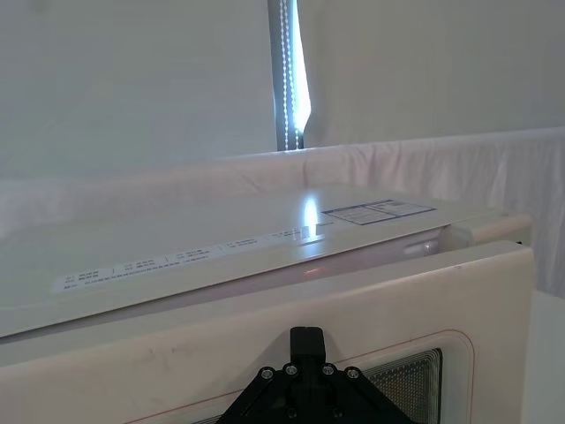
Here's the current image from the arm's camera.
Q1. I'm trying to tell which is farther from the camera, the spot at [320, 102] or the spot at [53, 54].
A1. the spot at [320, 102]

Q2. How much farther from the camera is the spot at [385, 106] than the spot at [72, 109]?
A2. 25.9 cm

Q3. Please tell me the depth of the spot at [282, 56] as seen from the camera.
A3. 78.0 cm

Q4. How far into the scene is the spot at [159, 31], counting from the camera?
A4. 67.6 cm

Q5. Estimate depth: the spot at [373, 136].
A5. 90.4 cm

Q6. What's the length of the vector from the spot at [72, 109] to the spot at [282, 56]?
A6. 43.9 cm

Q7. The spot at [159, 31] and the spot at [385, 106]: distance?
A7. 55.3 cm

